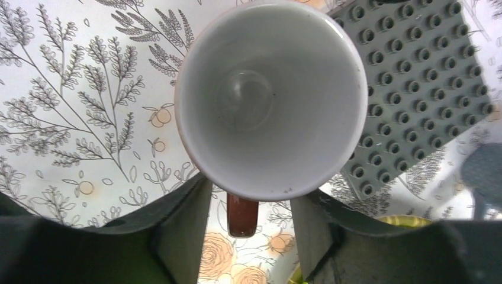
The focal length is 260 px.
**Question:** If the robot turned its wrist camera as little as possible so that the studded grey baseplate at (420, 88) just slipped out of view, would it turn left or right?
**Answer:** Left

**Question:** If sunlight bounced off a mirror at the cup at (269, 97) and landed on the studded grey baseplate at (420, 88), which way in the frame would the reflected light travel, right or left?
**Answer:** Right

